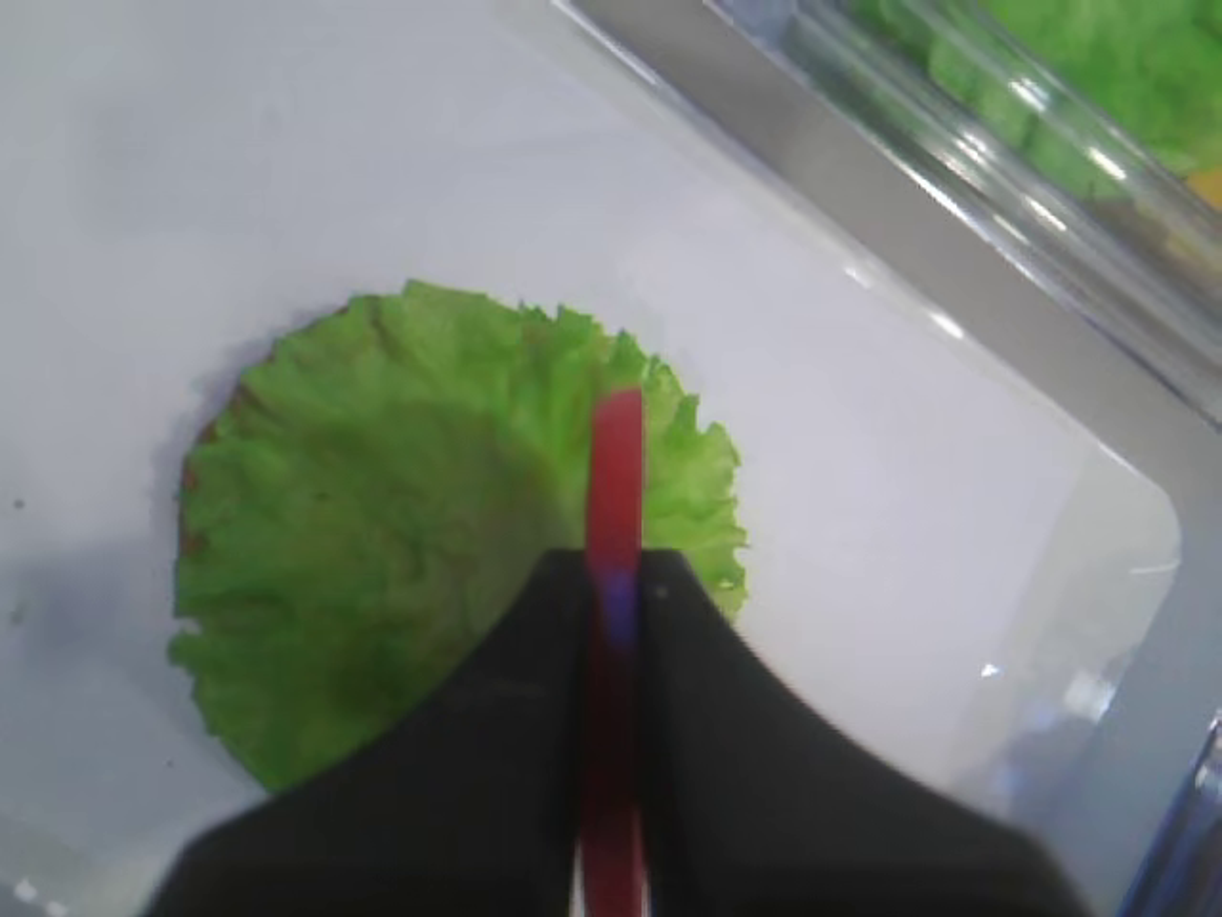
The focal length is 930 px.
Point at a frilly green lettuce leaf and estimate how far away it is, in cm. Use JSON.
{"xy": [421, 535], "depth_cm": 19.2}
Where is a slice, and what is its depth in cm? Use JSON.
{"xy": [615, 495], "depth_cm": 12.0}
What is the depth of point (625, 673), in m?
0.109
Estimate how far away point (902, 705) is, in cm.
23.6
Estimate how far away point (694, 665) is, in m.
0.087
